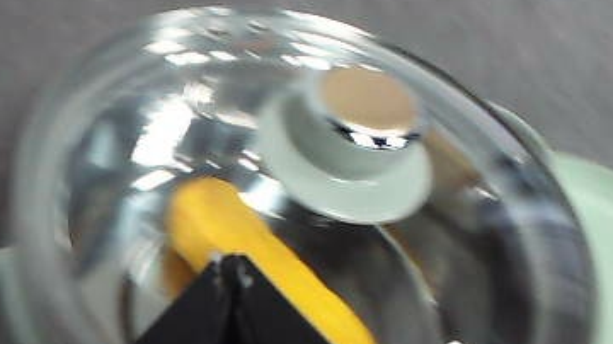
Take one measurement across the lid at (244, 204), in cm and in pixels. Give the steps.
Physical size ≈ 23.9 cm
Edges: (16, 177), (582, 244)
Size in the image = √((582 - 16)² + (244 - 177)²) = 570 px
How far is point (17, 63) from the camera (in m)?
0.529
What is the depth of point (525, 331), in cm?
32.7
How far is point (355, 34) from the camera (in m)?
0.403
